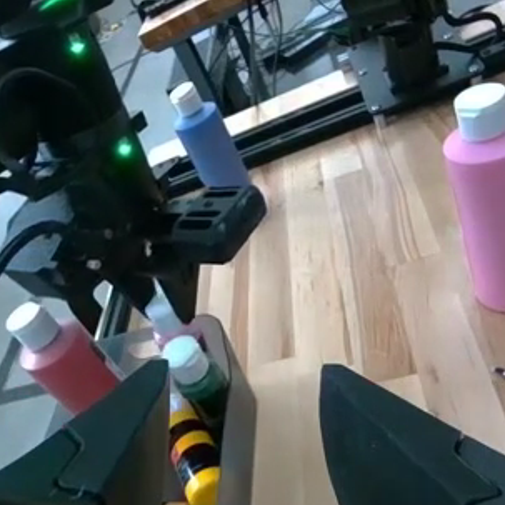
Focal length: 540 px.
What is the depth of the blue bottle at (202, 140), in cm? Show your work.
True span ≈ 4.7 cm
Opposite edges: (185, 149), (225, 129)
Apparent span = √((225 - 185)² + (149 - 129)²) = 45 px
Depth = focal length · true span / apparent span = 540 · 4.7 / 45 = 56.4 cm
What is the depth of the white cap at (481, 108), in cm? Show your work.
True span ≈ 3.0 cm
Opposite edges: (478, 86), (487, 138)
Apparent span = √((487 - 478)² + (138 - 86)²) = 53 px
Depth = focal length · true span / apparent span = 540 · 3.0 / 53 = 30.6 cm
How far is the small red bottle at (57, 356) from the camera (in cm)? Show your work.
True span ≈ 4.5 cm
Opposite edges: (34, 379), (84, 330)
Apparent span = √((84 - 34)² + (379 - 330)²) = 70 px
Depth = focal length · true span / apparent span = 540 · 4.5 / 70 = 34.7 cm
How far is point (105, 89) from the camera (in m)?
0.291
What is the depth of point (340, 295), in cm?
47.9
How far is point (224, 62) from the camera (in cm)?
203.3
